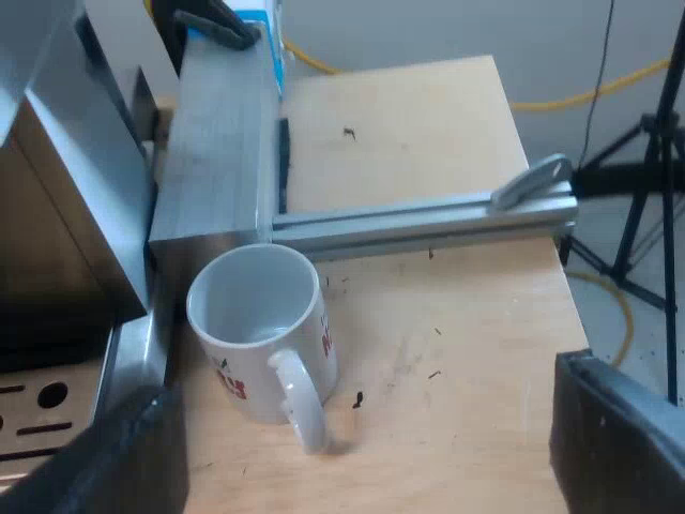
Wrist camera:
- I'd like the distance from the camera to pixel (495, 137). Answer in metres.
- 0.610 m, roughly.
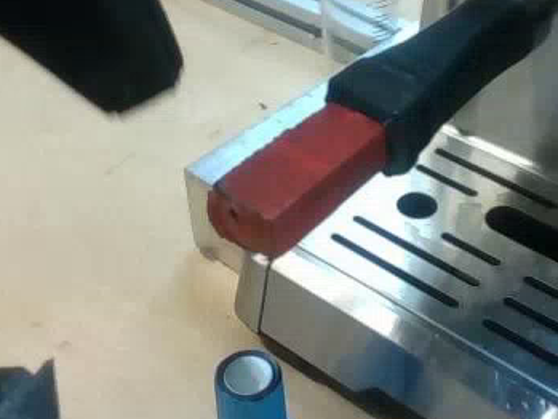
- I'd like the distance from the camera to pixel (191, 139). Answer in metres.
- 0.584 m, roughly.
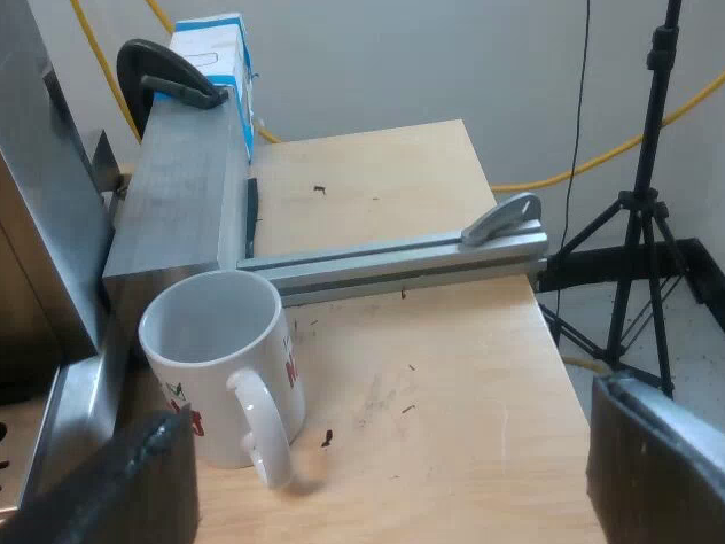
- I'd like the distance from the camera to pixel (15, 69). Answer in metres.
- 0.405 m, roughly.
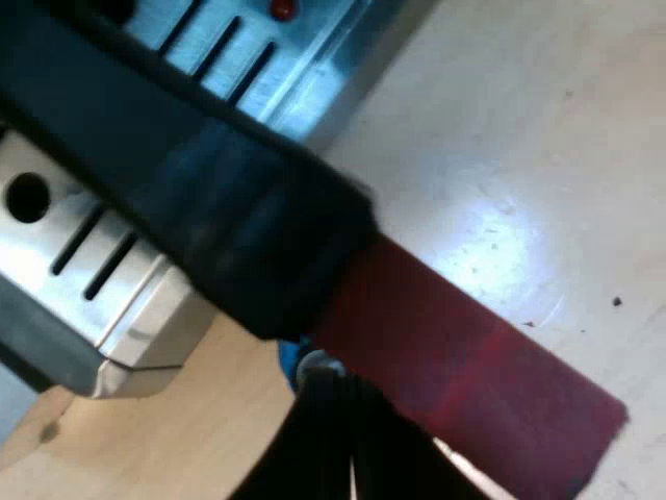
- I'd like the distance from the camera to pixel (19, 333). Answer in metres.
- 0.231 m, roughly.
